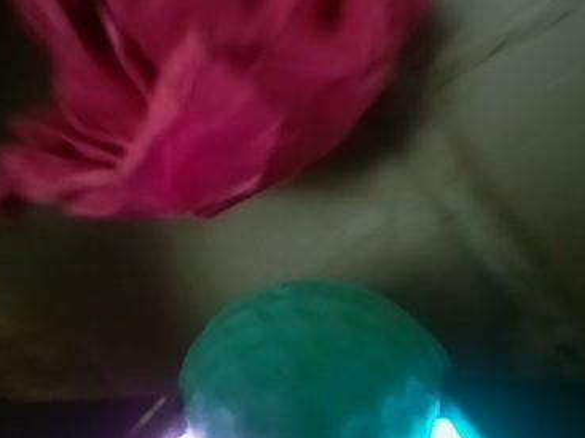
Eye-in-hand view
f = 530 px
* **distance camera to the point at column 168, row 359:** 11.4 cm
* **camera depth of the point at column 27, row 343:** 12.2 cm
* **Euclidean distance the point at column 168, row 359 to the point at column 353, row 179:** 5.7 cm
* **distance from camera to the point at column 558, row 373:** 9.5 cm
